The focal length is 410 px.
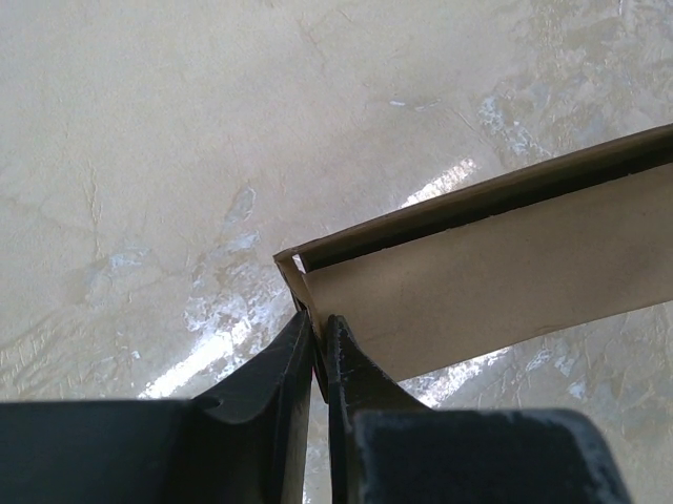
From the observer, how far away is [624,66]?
0.255 meters

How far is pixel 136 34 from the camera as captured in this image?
0.265 meters

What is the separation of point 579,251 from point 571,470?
0.139 m

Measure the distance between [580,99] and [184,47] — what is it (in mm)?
254

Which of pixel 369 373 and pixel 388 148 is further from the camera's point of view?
pixel 388 148

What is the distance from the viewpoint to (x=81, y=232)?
0.250m

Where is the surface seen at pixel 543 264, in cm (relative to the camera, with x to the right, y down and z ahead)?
(7.3, 0.3, 14.9)

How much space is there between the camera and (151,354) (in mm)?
240

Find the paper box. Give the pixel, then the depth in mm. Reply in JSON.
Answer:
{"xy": [494, 277], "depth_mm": 149}

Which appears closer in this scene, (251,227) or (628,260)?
(628,260)

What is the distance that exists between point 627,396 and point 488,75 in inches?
8.22

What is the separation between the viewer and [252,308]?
24.2cm

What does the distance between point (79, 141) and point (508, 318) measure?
27.0 cm

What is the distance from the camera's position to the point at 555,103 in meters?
0.253

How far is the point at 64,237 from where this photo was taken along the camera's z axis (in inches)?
9.84

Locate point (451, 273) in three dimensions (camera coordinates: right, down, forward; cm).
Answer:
(3.9, 0.7, 14.9)

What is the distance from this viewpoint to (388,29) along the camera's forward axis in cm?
26.2

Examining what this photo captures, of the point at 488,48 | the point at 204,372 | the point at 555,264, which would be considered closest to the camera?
the point at 555,264
